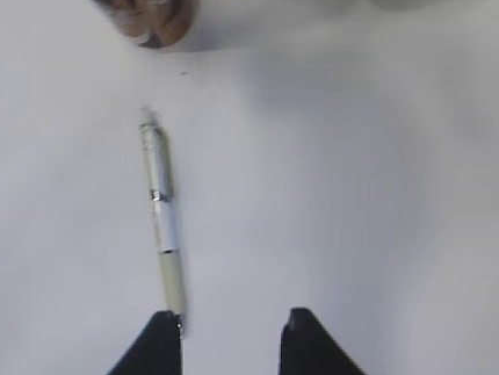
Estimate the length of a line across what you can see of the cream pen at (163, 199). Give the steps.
Actual span ≈ 13.8 cm
Edge pixels: (150, 112), (181, 320)
Span in the image = √((181 - 150)² + (320 - 112)²) = 210 px
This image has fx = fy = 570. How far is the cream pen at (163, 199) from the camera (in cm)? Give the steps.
Depth = focal length · actual span / span in the image = 570 · 13.8 / 210 = 37.5 cm
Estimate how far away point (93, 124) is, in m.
0.385
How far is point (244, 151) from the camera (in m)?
0.369
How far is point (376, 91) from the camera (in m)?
0.361
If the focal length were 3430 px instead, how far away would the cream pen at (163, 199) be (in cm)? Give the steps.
Depth = focal length · actual span / span in the image = 3430 · 13.8 / 210 = 225.4 cm
